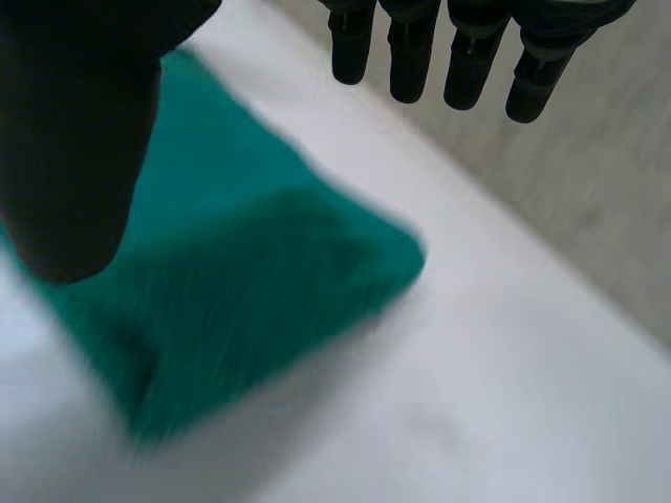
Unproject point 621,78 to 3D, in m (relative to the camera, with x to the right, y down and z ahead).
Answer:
(0.385, -0.227, 0.545)

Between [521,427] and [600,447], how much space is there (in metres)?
0.078

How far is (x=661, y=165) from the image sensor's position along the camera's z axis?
1.754ft

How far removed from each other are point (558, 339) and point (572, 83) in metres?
0.398

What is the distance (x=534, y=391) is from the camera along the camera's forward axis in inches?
11.23

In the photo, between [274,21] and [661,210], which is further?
[274,21]

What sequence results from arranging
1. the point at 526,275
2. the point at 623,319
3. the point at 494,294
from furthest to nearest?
the point at 623,319, the point at 526,275, the point at 494,294

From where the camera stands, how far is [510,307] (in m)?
0.366

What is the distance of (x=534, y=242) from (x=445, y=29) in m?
0.372

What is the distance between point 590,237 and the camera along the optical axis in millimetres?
595

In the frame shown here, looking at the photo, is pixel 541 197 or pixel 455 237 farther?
pixel 541 197

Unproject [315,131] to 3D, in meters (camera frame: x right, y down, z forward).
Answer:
(-0.017, -0.121, 0.428)

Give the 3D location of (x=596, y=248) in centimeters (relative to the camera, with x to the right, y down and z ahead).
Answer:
(38.2, 0.1, 59.3)

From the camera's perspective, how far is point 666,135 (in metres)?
0.527

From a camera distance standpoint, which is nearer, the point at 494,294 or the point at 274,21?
the point at 494,294

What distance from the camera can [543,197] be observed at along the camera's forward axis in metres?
0.623

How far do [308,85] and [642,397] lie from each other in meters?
0.503

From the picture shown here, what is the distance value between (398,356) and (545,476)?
0.104 meters

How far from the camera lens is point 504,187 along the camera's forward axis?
0.654m

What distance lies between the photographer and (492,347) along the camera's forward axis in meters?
0.298

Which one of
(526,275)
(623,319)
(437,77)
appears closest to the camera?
(526,275)

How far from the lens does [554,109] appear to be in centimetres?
59.6

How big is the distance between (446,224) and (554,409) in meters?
0.202
